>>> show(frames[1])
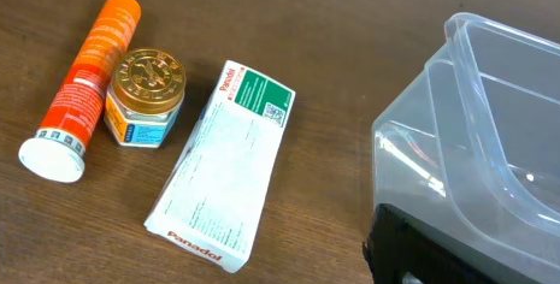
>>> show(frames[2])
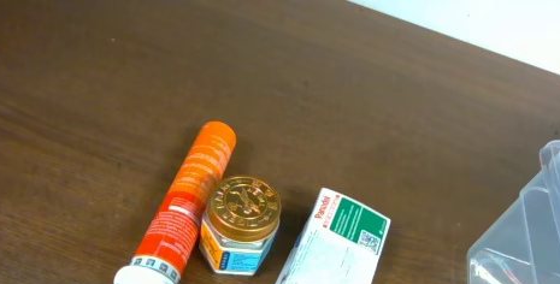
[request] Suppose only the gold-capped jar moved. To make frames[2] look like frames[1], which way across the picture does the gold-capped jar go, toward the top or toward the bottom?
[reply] Toward the top
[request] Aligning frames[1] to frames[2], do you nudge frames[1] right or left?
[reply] Right
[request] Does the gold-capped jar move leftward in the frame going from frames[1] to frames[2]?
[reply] No
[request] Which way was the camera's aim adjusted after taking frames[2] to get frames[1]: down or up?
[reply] Down
